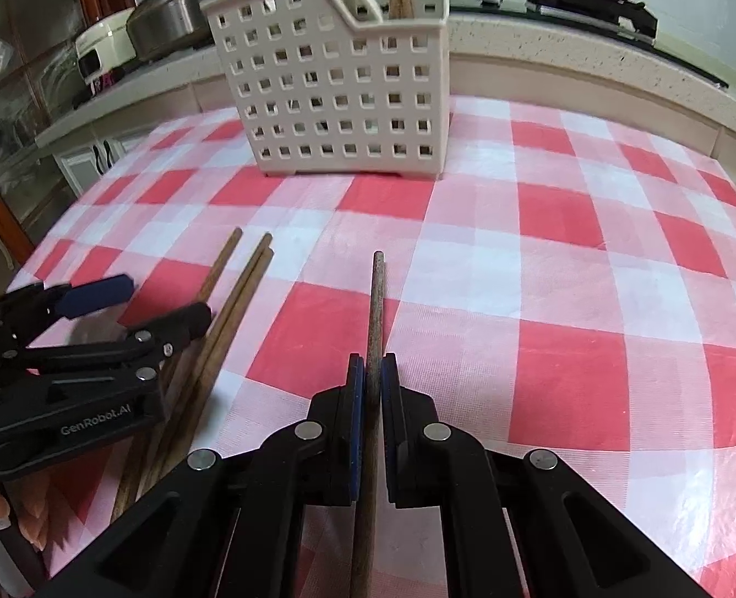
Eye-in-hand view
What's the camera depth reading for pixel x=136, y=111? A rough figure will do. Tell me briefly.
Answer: Measured from the camera, pixel x=136, y=111 is 18 inches away.
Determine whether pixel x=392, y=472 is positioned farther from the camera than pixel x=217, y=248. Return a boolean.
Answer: False
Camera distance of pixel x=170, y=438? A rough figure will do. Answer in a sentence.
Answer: The estimated depth of pixel x=170, y=438 from the camera is 5 inches.
